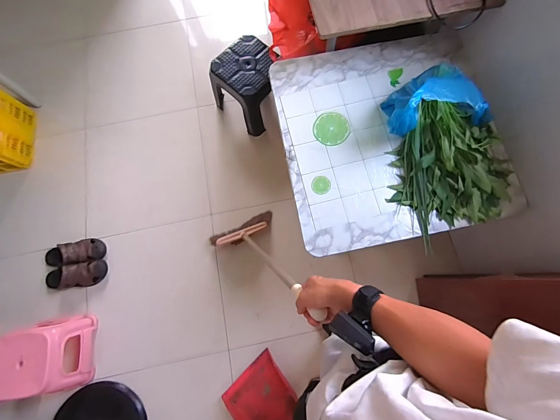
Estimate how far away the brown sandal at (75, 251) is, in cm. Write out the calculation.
Edge pixels: (44, 258), (106, 247)
True span ≈ 28.4 cm
Span in pixels = sqrt((106 - 44)^2 + (258 - 247)^2) = 63 px
Focal length ≈ 300 px
Depth = focal length * true span / span in pixels = 300 * 28.4 / 63 = 135.2 cm
